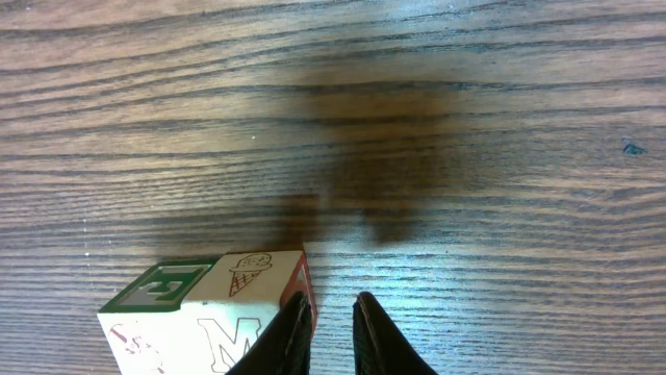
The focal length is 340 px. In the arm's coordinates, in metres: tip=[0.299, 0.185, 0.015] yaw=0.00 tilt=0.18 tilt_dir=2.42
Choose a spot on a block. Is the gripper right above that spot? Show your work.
Block: pixel (183, 322)
Spot straight below the gripper: (339, 266)
Error right in the picture ≈ -0.042 m
Error up in the picture ≈ -0.005 m
Picture right, in the arm's axes = (cos(yaw), sin(yaw)) = (cos(0.00), sin(0.00)) = (1.000, 0.000)
Picture up, in the arm's axes = (-sin(yaw), cos(yaw)) = (0.000, 1.000)
Move = error right * picture right + error up * picture up = -0.042 * (1.000, 0.000) + (-0.005) * (0.000, 1.000) = (-0.042, -0.005) m
Goal = tip + move = (0.299, 0.185) + (-0.042, -0.005) = (0.257, 0.180) m
Length of the move = sqrt((-0.042)^2 + (-0.005)^2) = 0.042 m
Lined up (within 0.02 m)? 0.042 >= 0.02, so no
